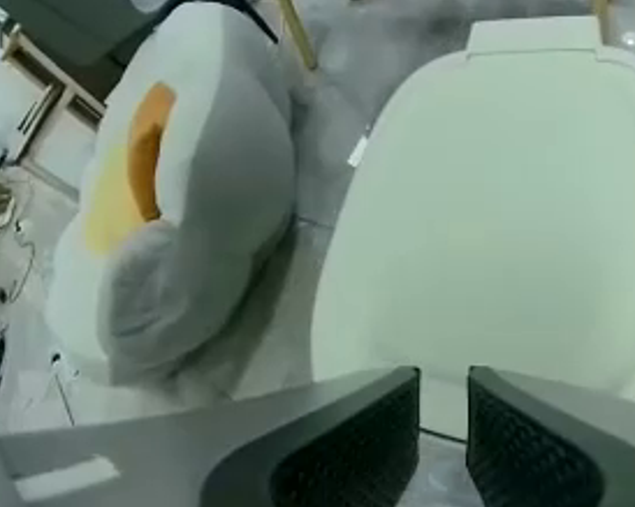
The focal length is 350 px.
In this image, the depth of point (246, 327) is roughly 0.78 meters.
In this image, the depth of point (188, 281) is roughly 0.56 meters.
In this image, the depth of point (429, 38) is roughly 0.82 meters.
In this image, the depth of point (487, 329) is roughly 0.14 meters.
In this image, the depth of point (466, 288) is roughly 0.15 meters.
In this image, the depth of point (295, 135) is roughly 0.94 meters.
